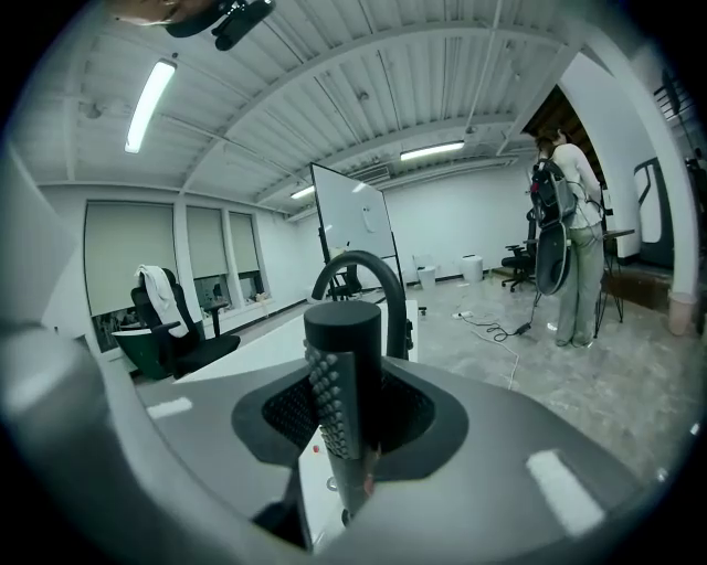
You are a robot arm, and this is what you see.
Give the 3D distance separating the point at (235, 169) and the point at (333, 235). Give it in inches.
106.3in
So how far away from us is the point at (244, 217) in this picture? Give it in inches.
138.4in
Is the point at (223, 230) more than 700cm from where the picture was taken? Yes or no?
no
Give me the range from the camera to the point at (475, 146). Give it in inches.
100.6in
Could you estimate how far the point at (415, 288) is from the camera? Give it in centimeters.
364.2cm
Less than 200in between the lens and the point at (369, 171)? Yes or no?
yes
